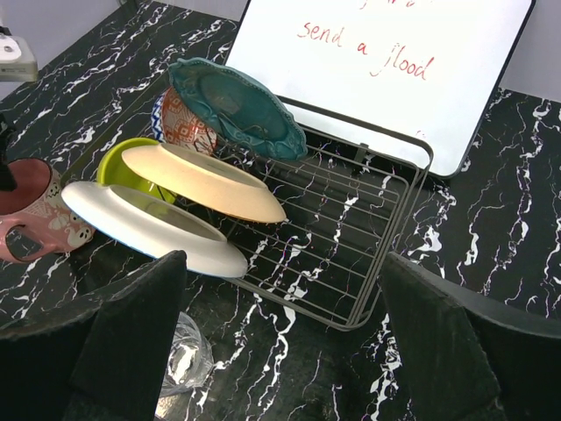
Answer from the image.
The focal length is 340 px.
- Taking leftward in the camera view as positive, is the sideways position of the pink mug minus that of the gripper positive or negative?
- positive
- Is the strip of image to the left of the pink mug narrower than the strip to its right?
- yes
